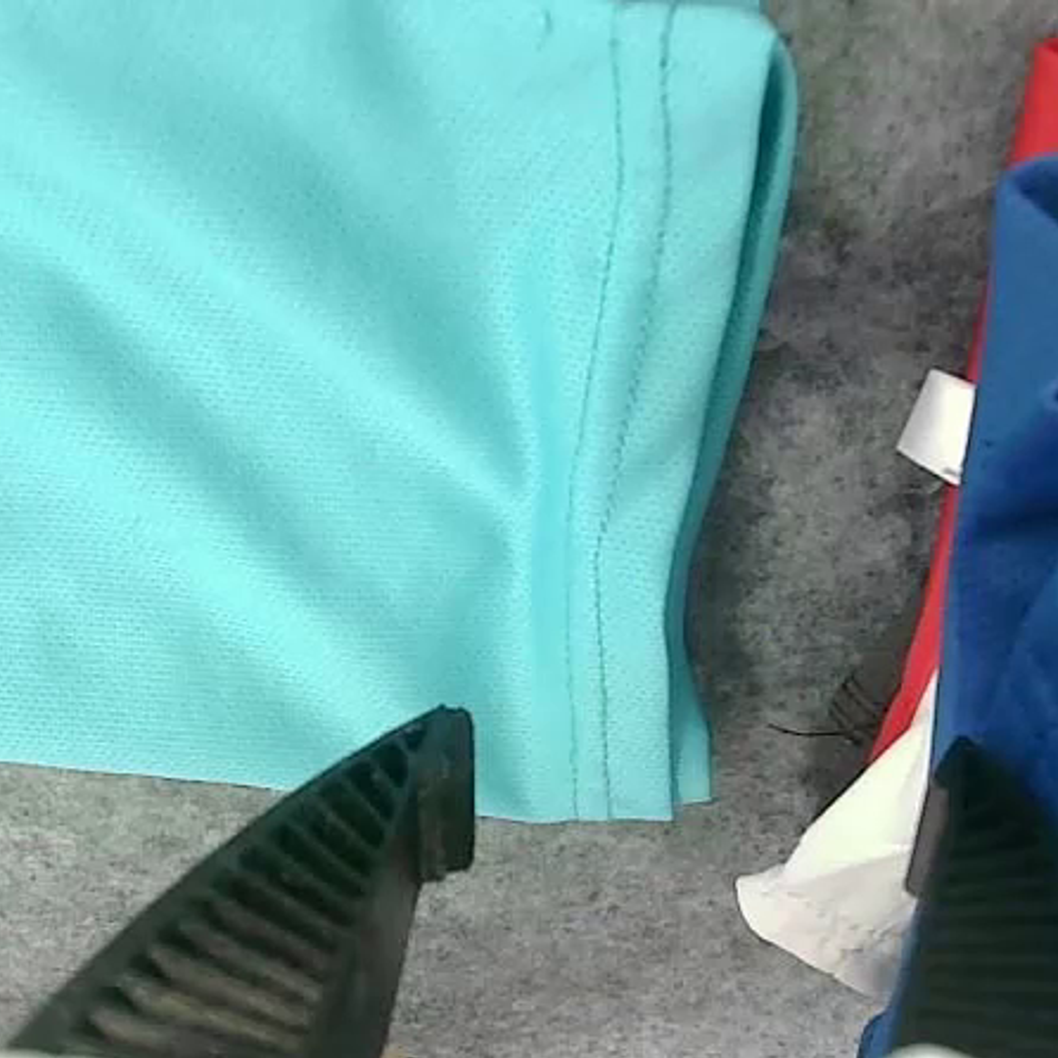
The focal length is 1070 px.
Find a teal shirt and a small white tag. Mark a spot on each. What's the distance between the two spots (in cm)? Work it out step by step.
Teal shirt: at (259, 366), depth ≈ 17.9 cm
Small white tag: at (935, 437), depth ≈ 17.0 cm
Difference across the image ≈ 11.1 cm
Depth difference = 17.9 - 17.0 = 0.9 cm
Straight-line distance = √(difference across the image² + depth difference²) = √(11.1² + 0.9²) = 11.1 cm
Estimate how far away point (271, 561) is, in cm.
19.5
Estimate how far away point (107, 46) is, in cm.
15.7
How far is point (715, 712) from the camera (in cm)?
20.9
